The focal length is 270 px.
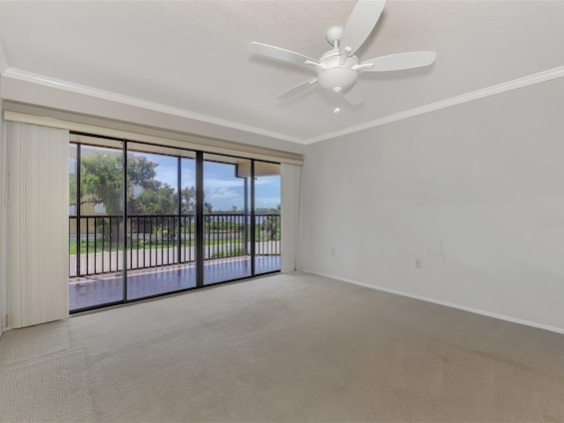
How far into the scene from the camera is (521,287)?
266cm

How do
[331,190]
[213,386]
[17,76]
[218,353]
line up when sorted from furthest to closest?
[331,190], [17,76], [218,353], [213,386]

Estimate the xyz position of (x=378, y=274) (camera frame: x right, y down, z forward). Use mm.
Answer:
(1416, 923, 3867)

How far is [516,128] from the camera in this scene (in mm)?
2688

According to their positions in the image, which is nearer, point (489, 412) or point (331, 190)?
point (489, 412)

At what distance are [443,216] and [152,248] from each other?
15.9ft

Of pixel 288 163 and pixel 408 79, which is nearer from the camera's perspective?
pixel 408 79

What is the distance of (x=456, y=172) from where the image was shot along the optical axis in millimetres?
3116

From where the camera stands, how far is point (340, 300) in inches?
134

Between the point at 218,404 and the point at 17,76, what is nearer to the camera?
the point at 218,404

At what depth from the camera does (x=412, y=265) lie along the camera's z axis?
3.49 m

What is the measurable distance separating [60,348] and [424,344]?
10.0 ft

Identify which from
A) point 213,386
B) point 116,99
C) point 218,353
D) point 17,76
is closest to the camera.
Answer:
point 213,386

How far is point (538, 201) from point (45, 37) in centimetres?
453

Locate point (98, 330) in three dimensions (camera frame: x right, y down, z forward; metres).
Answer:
(-1.74, 1.14, 2.62)

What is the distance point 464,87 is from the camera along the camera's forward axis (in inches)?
110

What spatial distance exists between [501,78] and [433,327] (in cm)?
257

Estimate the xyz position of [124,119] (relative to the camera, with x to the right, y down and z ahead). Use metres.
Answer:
(-1.82, -1.07, 3.17)

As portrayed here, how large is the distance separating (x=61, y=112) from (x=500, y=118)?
15.0 feet

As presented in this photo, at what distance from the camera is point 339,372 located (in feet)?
6.23

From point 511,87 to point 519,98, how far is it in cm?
14

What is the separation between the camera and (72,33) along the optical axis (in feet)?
6.78

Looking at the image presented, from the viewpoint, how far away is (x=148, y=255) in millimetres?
5130
